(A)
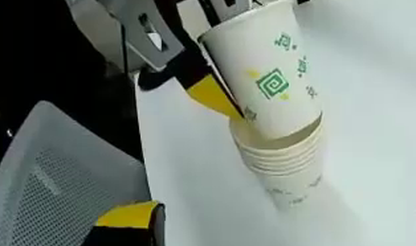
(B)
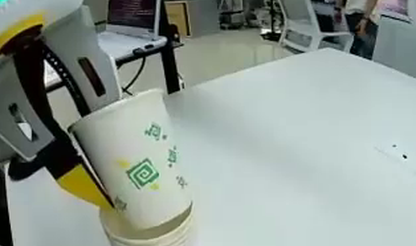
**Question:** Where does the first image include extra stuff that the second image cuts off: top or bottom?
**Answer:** bottom

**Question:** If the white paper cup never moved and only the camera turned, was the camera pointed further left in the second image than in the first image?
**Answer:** no

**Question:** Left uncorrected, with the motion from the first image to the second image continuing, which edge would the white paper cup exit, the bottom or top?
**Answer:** bottom

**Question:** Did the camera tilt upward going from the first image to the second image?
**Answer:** yes

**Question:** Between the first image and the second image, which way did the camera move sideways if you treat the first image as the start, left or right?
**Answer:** right

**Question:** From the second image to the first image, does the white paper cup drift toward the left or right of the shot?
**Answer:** right

